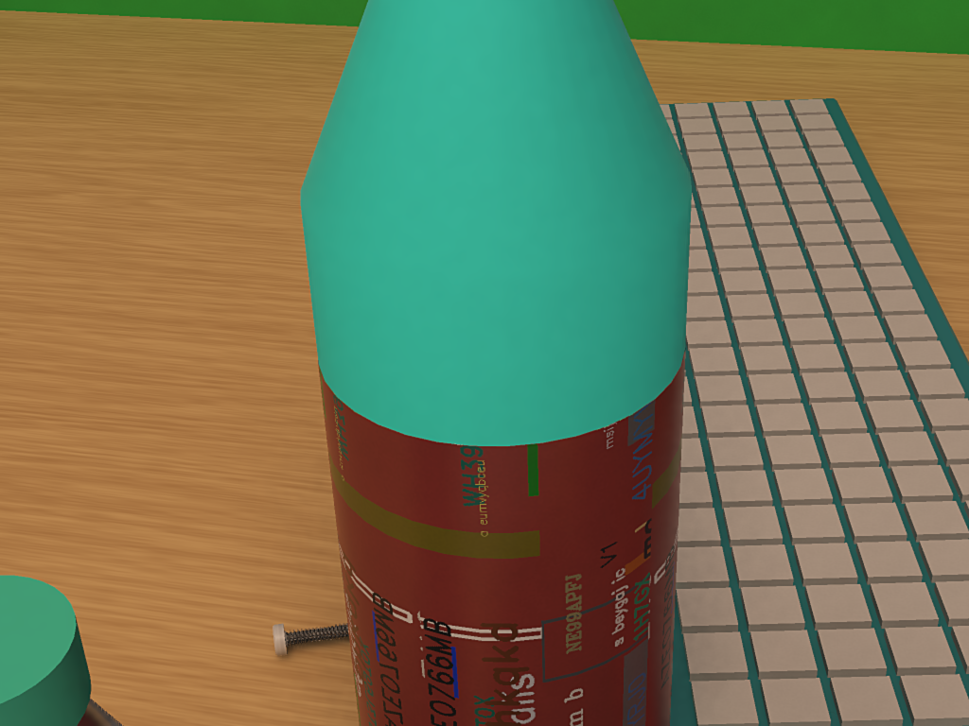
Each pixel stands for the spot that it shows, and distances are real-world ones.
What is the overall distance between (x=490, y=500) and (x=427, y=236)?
56 millimetres

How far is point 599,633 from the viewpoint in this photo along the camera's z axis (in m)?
0.312

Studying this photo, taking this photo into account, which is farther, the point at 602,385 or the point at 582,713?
the point at 582,713

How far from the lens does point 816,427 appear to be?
51.6 cm

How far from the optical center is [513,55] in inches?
10.06

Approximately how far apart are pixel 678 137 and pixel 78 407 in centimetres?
31.4

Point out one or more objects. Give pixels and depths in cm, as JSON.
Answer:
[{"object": "bolt", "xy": [305, 636], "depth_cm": 45.3}]

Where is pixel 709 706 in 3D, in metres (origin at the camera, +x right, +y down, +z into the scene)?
(0.060, 0.092, 0.404)

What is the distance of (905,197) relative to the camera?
2.284 feet

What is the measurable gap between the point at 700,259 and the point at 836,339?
7.4 cm

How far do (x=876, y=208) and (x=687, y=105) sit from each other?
0.132 metres

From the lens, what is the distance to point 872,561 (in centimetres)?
45.2

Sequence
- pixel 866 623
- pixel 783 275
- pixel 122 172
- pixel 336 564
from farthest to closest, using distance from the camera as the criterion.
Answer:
pixel 122 172 → pixel 783 275 → pixel 336 564 → pixel 866 623

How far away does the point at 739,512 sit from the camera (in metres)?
0.473

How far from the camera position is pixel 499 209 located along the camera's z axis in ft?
0.851

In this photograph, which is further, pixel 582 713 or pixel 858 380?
pixel 858 380

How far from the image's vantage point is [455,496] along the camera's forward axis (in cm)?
28.9

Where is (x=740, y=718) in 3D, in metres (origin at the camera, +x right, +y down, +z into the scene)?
(0.068, 0.095, 0.400)
